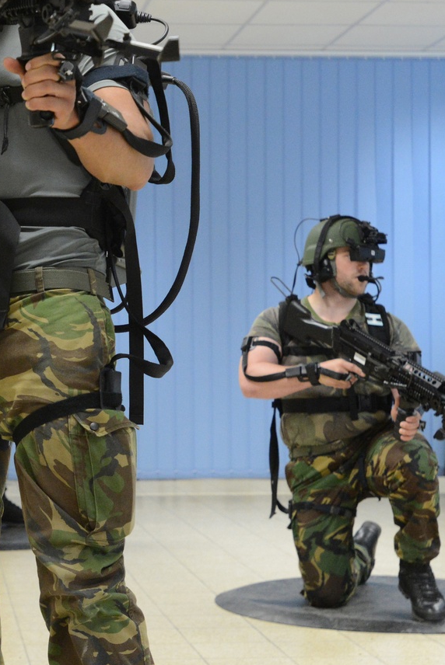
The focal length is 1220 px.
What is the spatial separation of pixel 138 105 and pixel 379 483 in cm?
249

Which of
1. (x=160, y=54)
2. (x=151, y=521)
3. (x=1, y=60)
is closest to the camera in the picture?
(x=160, y=54)

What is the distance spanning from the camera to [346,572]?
4.33 metres

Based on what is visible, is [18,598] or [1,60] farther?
[18,598]

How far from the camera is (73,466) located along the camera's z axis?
198 centimetres

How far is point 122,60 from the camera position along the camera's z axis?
205cm

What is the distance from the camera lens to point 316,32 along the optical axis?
8134 mm

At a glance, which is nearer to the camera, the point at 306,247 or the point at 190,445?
the point at 306,247

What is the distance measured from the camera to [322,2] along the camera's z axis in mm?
7457

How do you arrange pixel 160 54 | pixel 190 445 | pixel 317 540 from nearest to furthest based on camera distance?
1. pixel 160 54
2. pixel 317 540
3. pixel 190 445

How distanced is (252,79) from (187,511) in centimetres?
324

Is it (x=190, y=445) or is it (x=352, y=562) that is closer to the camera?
(x=352, y=562)

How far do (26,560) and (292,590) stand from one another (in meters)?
1.29

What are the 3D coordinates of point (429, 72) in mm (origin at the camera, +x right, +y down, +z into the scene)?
(1473, -1853, 8752)

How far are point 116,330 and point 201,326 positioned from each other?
6.25 m

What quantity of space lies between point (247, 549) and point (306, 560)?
4.96 ft

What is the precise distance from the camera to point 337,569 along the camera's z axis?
430 centimetres

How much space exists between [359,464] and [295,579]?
857 millimetres

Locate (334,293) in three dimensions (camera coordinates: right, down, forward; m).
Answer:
(0.42, -0.15, 4.57)

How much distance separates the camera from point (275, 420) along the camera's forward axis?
451 cm

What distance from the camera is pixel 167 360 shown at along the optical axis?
7.16ft

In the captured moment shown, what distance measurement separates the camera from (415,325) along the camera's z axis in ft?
28.5

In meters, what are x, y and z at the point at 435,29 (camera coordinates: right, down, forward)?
(1.40, -2.00, 8.11)
